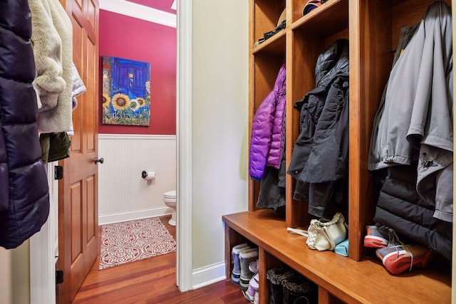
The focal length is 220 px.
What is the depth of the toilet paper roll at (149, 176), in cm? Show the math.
Edge pixels: (141, 175), (155, 176)
True span ≈ 19.5 cm
Span in the image = √((155 - 141)² + (176 - 175)²) = 14 px
Depth = focal length × true span / span in the image = 220 × 19.5 / 14 = 306.4 cm
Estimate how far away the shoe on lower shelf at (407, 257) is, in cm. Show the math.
Edge pixels: (382, 265), (431, 250)
True span ≈ 21.0 cm
Span in the image = √((431 - 382)² + (265 - 250)²) = 51 px
Depth = focal length × true span / span in the image = 220 × 21.0 / 51 = 90.6 cm
